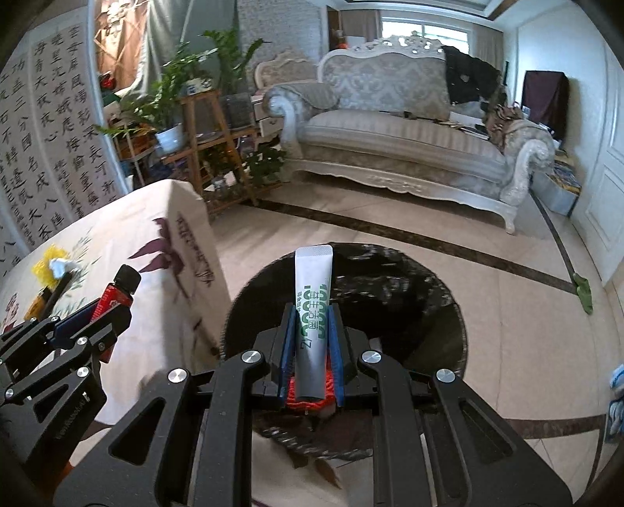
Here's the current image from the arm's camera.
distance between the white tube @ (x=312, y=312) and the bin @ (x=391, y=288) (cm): 20.1
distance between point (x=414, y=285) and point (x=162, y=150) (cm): 133.6
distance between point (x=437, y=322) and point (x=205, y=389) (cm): 26.7
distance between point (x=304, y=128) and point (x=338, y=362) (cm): 154.6
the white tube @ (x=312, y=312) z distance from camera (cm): 11.9
